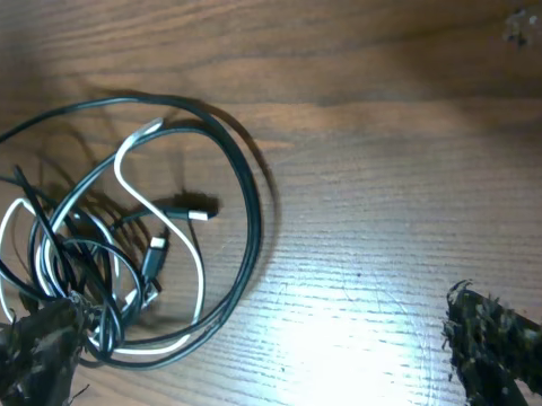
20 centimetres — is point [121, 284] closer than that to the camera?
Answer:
no
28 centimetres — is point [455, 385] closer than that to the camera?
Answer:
yes
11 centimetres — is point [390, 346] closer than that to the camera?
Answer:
no
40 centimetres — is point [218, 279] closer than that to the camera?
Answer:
yes
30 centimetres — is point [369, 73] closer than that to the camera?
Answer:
yes
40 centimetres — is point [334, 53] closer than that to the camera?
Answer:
yes
